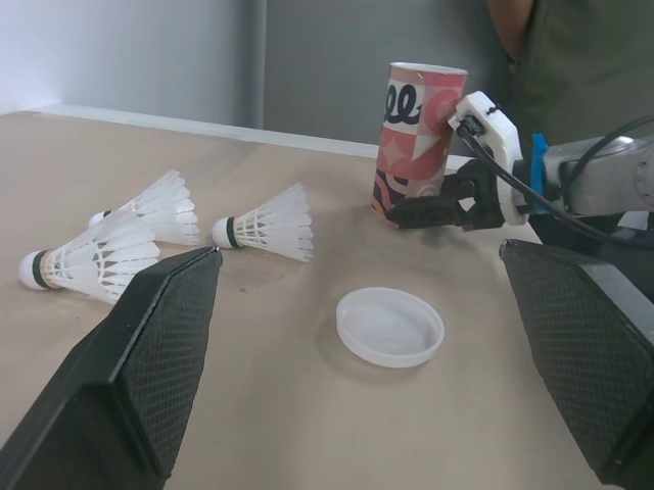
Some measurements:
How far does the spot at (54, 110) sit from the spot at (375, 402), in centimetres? about 77.7 centimetres
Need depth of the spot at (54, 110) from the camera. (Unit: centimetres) about 70.9 centimetres
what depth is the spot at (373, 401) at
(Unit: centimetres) about 21.2 centimetres
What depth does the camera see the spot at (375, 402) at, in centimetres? about 21.2 centimetres
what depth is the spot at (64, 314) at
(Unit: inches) about 9.7 inches
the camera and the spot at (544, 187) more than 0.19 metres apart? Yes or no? yes
